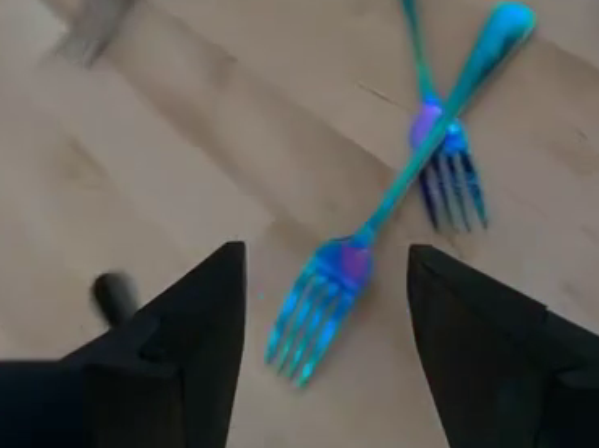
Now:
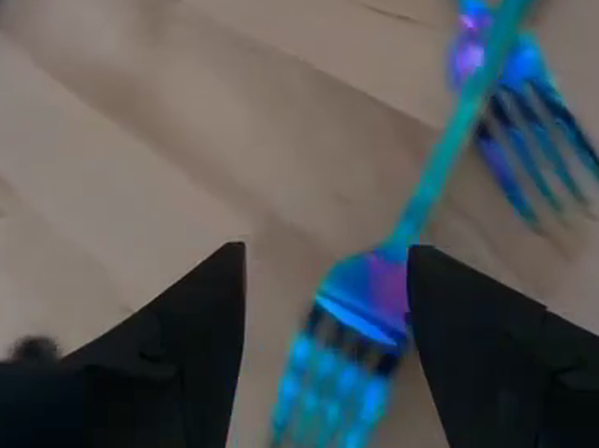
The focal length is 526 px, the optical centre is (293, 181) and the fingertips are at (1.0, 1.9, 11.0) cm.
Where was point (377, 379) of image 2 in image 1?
[332, 321]
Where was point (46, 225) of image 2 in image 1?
[127, 200]
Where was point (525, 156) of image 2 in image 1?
[443, 193]
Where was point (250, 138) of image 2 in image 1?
[275, 158]
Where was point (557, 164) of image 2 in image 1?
[460, 200]
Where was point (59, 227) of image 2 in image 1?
[136, 202]
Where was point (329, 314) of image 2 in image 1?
[312, 278]
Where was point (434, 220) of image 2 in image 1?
[385, 224]
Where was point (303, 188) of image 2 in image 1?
[306, 195]
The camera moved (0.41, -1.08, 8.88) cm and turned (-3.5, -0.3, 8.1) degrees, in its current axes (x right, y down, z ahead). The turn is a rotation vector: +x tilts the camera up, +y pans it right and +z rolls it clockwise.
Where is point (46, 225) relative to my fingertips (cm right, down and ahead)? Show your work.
Match in image 1: (127, 200)
Lens distortion: small
Corrected for the turn = (127, 200) rotated by (3.5, 0.3, -8.1) degrees = (132, 191)
Parallax in x = 132 − 46 = 86 px
Pixels from centre = 132 − 293 = -161 px
Depth = (focal length × move right − pixels from centre × move ahead) / parallax = (526 × 0.41 − (-161) × 8.88) / 86 = (215.66 − (-1429.68)) / 86 = 1645.34 / 86 = 19.1 cm
Right of the camera = (x − centre x) × depth / focal length = (46 − 293) × 19.1 / 526 = -9.0 cm
Down from the camera = (y − centre y) × depth / focal length = (225 − 181) × 19.1 / 526 = 1.6 cm
Offset = (right, down, depth) − fingertips = (-9.0, 1.6, 19.1) − (1.0, 1.9, 11.0) = (-10.0, -0.3, 8.1) cm
Would the fingertips close on that exact spot? no
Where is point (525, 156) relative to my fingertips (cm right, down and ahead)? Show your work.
Match in image 1: (443, 193)
Lens distortion: small
Corrected for the turn = (443, 193) rotated by (3.5, 0.3, -8.1) degrees = (444, 139)
Parallax in x = 444 − 525 = -81 px
Pixels from centre = 444 − 293 = 151 px
Depth = (focal length × move right − pixels from centre × move ahead) / parallax = (526 × 0.41 − 151 × 8.88) / (-81) = (215.66 − 1340.88) / (-81) = -1125.22 / (-81) = 13.9 cm
Right of the camera = (x − centre x) × depth / focal length = (525 − 293) × 13.9 / 526 = 6.1 cm
Down from the camera = (y − centre y) × depth / focal length = (156 − 181) × 13.9 / 526 = -0.7 cm
Offset = (right, down, depth) − fingertips = (6.1, -0.7, 13.9) − (1.0, 1.9, 11.0) = (5.1, -2.6, 2.9) cm
Would the fingertips close on that exact spot? no
